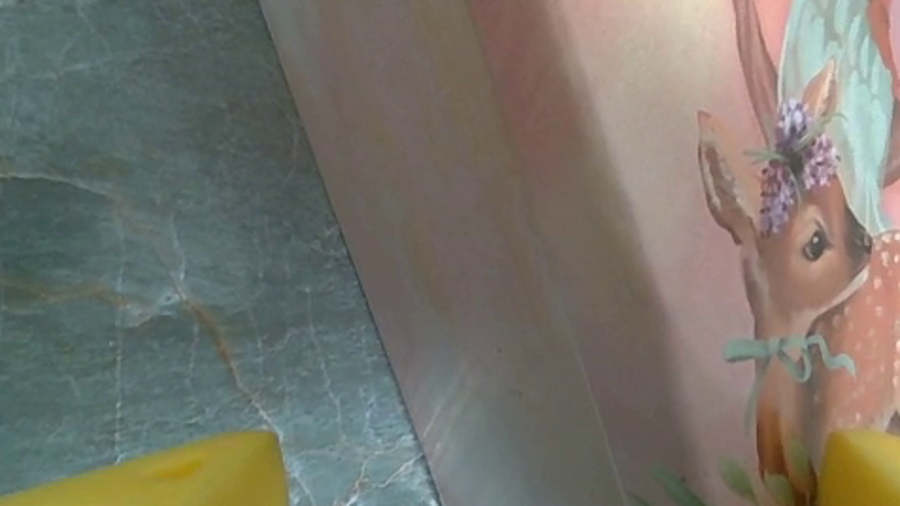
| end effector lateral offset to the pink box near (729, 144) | 0.8 inches right. |
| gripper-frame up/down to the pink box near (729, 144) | 1.6 inches up. |
